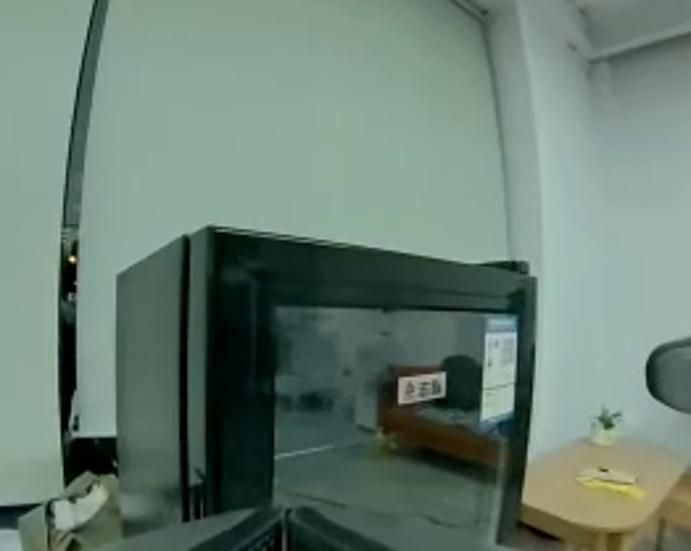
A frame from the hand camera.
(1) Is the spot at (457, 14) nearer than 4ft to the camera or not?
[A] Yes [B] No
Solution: [B] No
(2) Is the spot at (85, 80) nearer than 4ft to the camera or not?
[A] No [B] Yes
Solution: [B] Yes
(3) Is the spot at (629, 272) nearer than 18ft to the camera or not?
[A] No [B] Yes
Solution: [B] Yes
